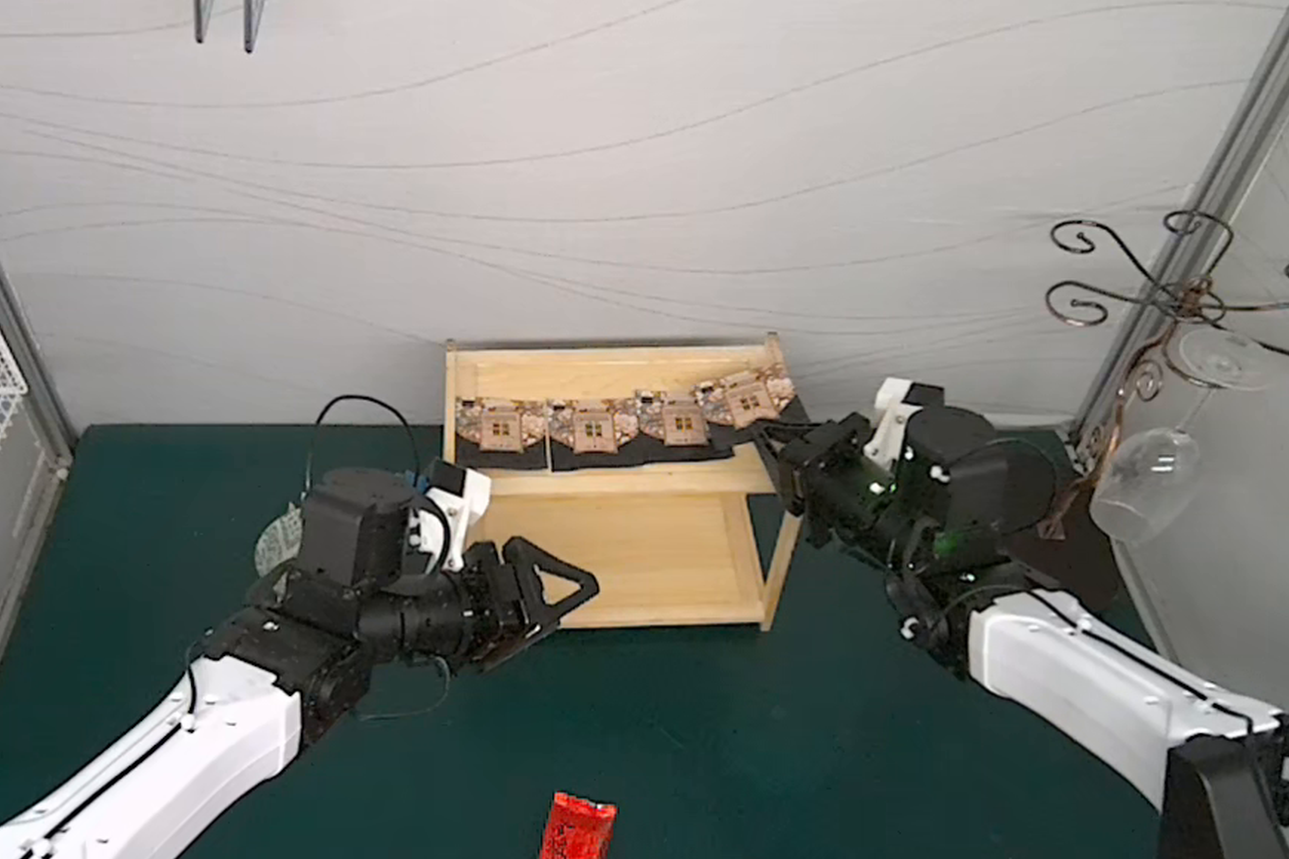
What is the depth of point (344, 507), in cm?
63.3
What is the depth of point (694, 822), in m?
0.936
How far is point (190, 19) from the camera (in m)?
0.736
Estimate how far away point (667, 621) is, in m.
1.054
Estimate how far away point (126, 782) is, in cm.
51.1
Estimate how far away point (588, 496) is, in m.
0.906
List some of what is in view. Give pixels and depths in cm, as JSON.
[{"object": "clear wine glass", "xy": [1148, 459], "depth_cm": 92.2}, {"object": "metal scroll cup stand", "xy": [1077, 304], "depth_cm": 87.7}]
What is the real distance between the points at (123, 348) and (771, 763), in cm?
79.8
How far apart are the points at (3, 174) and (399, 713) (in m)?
0.689
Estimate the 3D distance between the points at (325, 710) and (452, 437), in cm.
36.6
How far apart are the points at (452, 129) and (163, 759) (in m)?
0.667
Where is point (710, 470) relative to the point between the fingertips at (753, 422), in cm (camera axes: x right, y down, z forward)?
-3.1, 3.7, 2.5
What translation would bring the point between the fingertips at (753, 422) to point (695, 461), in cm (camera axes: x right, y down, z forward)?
-4.4, 3.0, 2.6
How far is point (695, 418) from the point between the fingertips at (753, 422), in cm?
6.9
